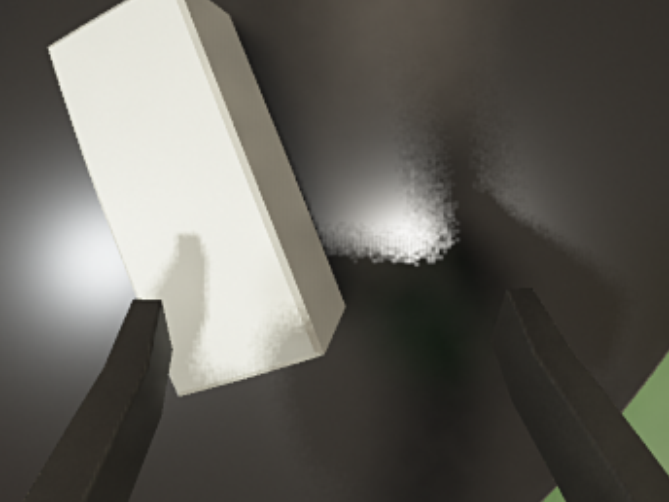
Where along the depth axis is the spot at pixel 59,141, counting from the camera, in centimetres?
17.6 cm

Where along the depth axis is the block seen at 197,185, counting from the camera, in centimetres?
12.4 cm

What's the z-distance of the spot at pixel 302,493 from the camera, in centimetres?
18.5 cm

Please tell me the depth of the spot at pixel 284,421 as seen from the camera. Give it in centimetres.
18.1 cm

